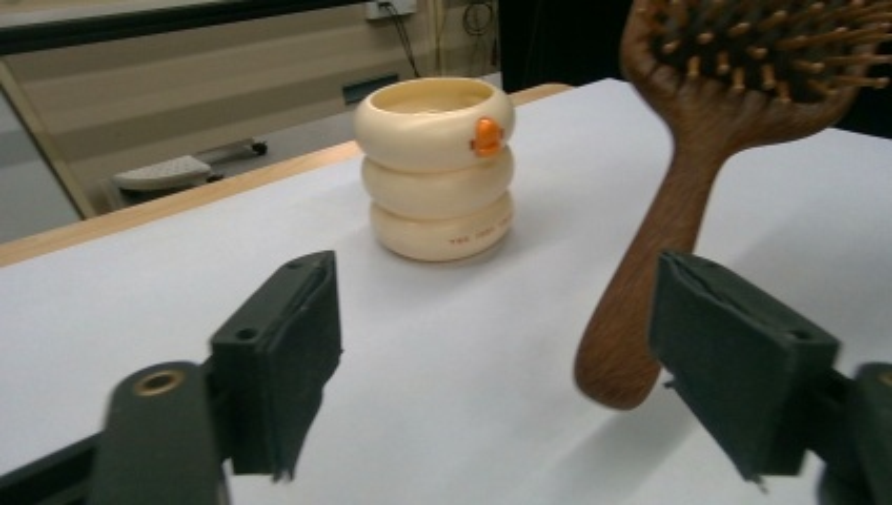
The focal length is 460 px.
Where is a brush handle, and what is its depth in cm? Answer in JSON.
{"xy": [617, 367], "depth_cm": 16.0}
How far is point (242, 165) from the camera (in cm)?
194.4
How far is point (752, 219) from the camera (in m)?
0.325
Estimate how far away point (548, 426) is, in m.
0.203
